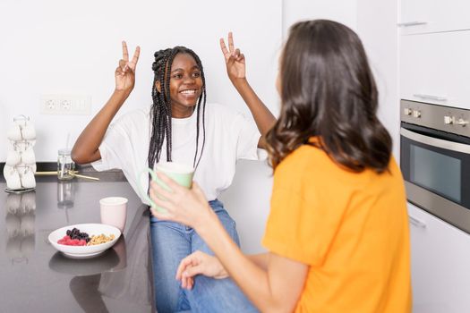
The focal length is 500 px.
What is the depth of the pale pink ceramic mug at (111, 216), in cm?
139.6
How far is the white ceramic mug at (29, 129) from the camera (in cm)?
189.8
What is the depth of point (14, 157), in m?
1.88
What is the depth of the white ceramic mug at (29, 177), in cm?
188.3
